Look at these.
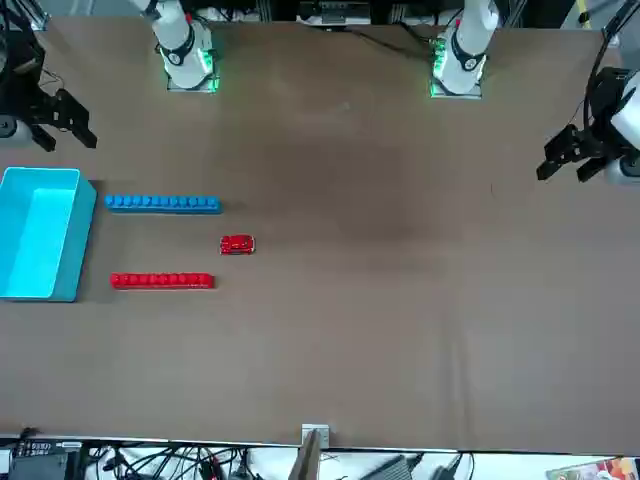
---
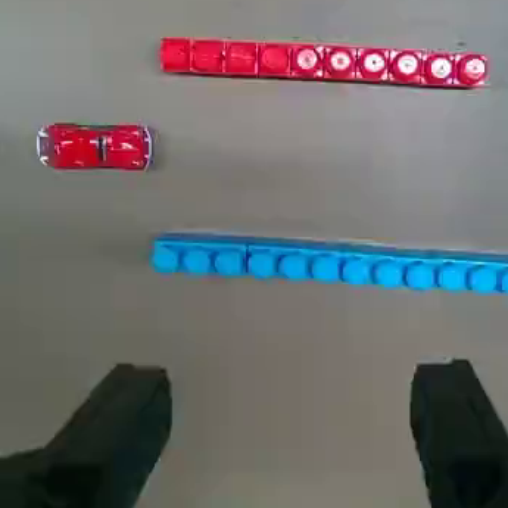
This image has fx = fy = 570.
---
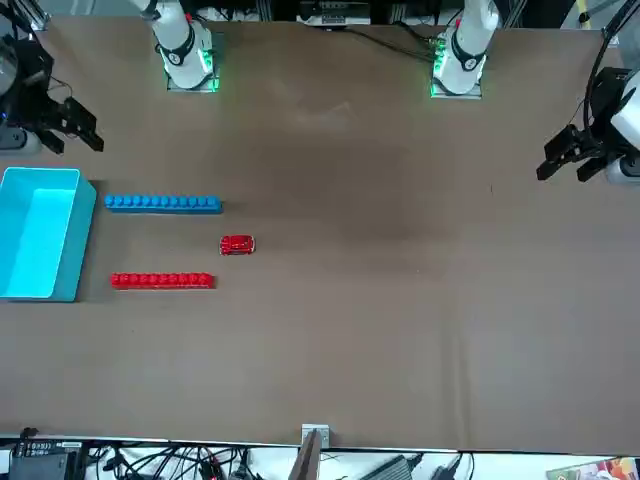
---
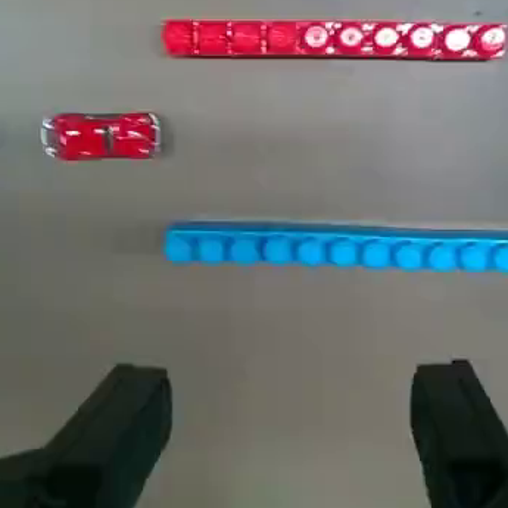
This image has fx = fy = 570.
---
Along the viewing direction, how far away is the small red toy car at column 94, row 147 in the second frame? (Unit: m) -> roughly 0.561 meters
